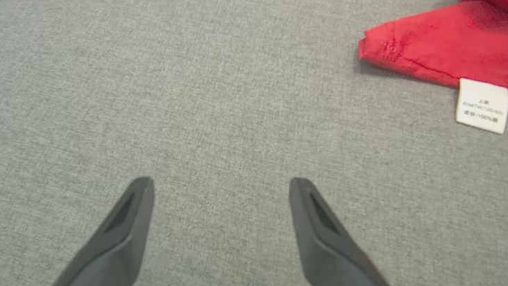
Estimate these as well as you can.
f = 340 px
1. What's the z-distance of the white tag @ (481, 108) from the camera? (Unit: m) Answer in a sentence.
The camera sees the white tag @ (481, 108) at a depth of 0.183 m.
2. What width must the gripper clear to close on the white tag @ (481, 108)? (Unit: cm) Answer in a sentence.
The estimated width of the white tag @ (481, 108) is 2.7 cm.
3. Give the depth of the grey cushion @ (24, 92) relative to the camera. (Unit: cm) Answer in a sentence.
Along the camera's viewing axis, the grey cushion @ (24, 92) is 17.7 cm out.
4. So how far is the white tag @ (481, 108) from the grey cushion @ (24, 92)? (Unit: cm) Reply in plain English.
Straight-line distance, the white tag @ (481, 108) to the grey cushion @ (24, 92): 24.6 cm.
